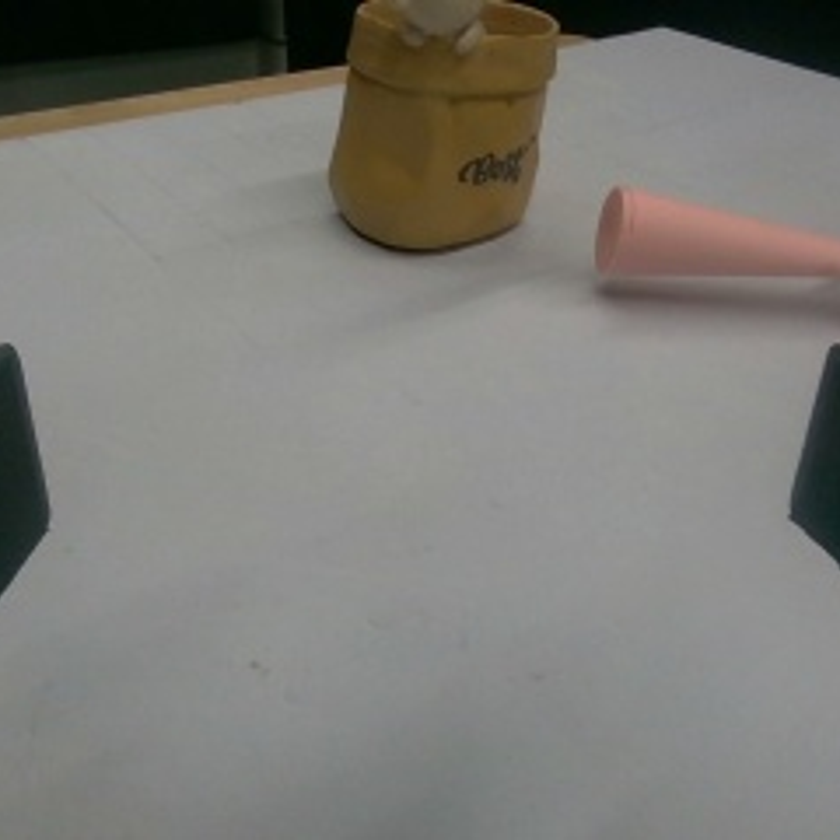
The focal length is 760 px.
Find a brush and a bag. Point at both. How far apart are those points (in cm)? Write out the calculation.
Brush: pixel (775, 250), depth ≈ 26.2 cm
Bag: pixel (442, 120), depth ≈ 26.5 cm
Difference in the image plane ≈ 12.4 cm
Depth difference = 26.5 - 26.2 = 0.3 cm
Distance = √(difference in the image plane² + depth difference²) = √(12.4² + 0.3²) = 12.4 cm
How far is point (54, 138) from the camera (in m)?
0.374
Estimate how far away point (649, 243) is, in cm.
25.8
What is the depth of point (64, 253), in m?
0.284
